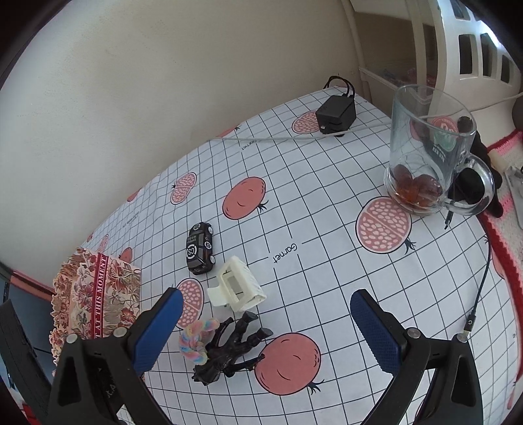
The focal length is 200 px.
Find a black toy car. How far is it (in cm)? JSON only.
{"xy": [200, 259], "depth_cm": 23.2}
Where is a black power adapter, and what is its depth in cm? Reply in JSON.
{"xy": [336, 114], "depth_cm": 23.7}
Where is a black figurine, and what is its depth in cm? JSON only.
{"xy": [222, 357], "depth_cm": 16.8}
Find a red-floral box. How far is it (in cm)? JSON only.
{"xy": [102, 294], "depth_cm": 21.4}
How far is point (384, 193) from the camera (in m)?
0.204
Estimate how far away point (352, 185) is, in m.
0.224
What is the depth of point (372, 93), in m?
0.364
